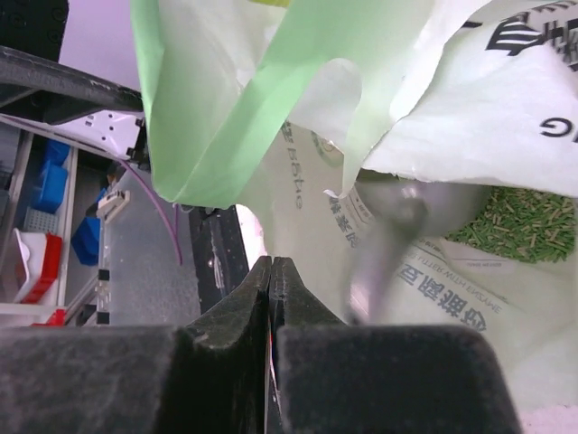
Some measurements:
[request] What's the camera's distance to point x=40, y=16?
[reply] Somewhere near 162mm.
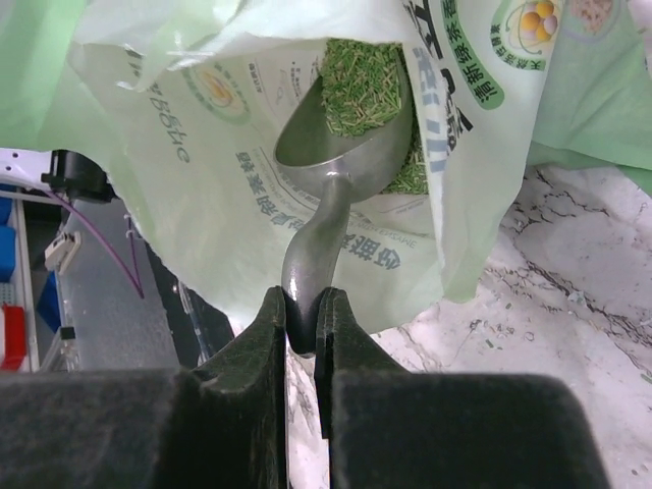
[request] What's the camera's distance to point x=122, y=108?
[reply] Somewhere near 156mm.
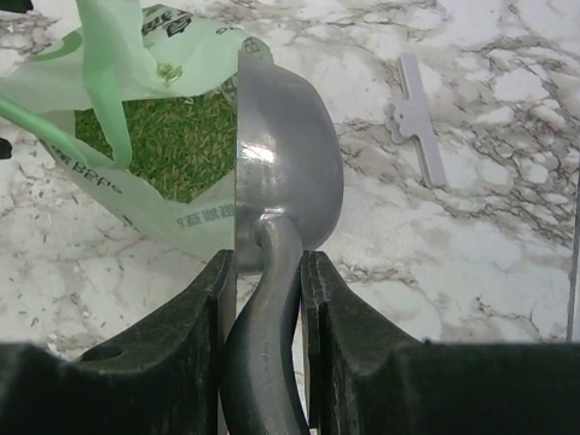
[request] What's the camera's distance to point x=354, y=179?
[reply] Somewhere near 491mm.
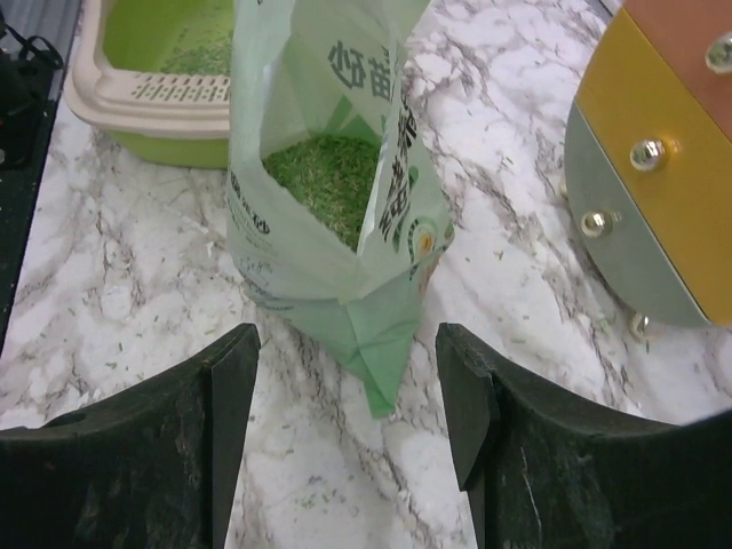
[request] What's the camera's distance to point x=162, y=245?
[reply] Somewhere near 428mm.
